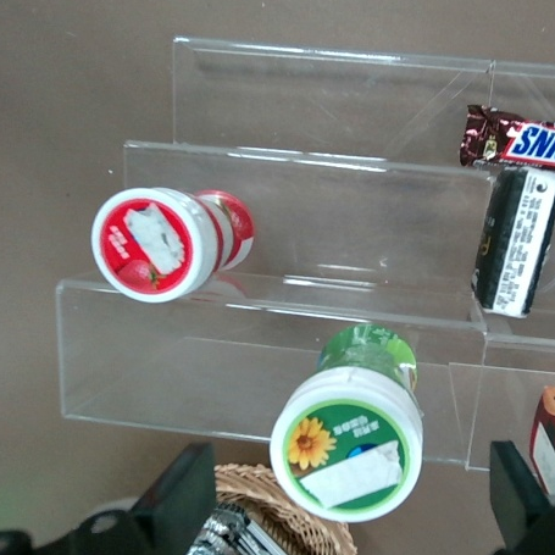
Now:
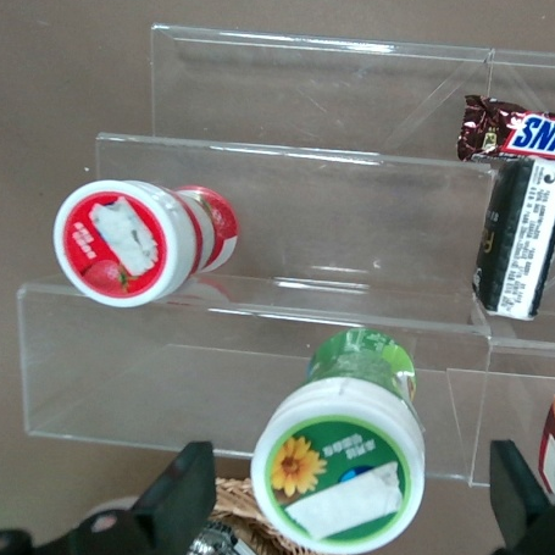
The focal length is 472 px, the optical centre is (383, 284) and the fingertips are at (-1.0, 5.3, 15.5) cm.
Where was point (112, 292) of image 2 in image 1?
[143, 289]
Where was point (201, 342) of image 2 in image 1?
[221, 334]
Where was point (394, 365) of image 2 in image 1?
[397, 357]
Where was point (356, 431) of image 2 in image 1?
[362, 413]
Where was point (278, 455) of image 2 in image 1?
[294, 433]
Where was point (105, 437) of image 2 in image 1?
[133, 421]
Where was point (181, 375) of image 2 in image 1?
[202, 364]
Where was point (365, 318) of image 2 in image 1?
[371, 315]
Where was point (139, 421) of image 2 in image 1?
[165, 406]
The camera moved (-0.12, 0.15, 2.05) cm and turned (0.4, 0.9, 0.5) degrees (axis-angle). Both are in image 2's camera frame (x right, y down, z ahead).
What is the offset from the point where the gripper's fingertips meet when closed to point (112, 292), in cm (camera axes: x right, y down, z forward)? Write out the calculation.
Same point in image 1: (143, 289)
Lens distortion: small
Corrected for the turn = (143, 289) rotated by (-0.4, -0.9, -0.5) degrees = (134, 294)
Disparity in x = 134 - 112 = 22 px
Pixels from centre = 134 - 383 = -249 px
Depth = (focal length * move right - pixels from centre * move ahead) / disparity = (472 * (-0.12) - (-249) * 2.05) / 22 = (-56.64 - (-510.45)) / 22 = 453.81 / 22 = 20.6 cm
Right of the camera ~ -12.0 cm
Down from the camera ~ 0.3 cm
From the fingertips = (right, down, depth) - fingertips = (-12.0, 0.3, 20.6) - (-1.0, 5.3, 15.5) = (-11.0, -5.0, 5.1) cm
Between the fingers? no
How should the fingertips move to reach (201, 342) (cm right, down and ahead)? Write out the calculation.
Same point in image 1: (221, 334)
Lens distortion: small
Corrected for the turn = (221, 334) rotated by (-0.4, -0.9, -0.5) degrees = (213, 339)
Disparity in x = 213 - 201 = 12 px
Pixels from centre = 213 - 383 = -170 px
Depth = (focal length * move right - pixels from centre * move ahead) / disparity = (472 * (-0.12) - (-170) * 2.05) / 12 = (-56.64 - (-348.5)) / 12 = 291.86 / 12 = 24.3 cm
Right of the camera = (x - centre x) * depth / focal length = (201 - 383) * 24.3 / 472 = -9.4 cm
Down from the camera = (y - centre y) * depth / focal length = (342 - 284) * 24.3 / 472 = 3.0 cm
From the fingertips = (right, down, depth) - fingertips = (-9.4, 3.0, 24.3) - (-1.0, 5.3, 15.5) = (-8.4, -2.3, 8.8) cm
Between the fingers? no
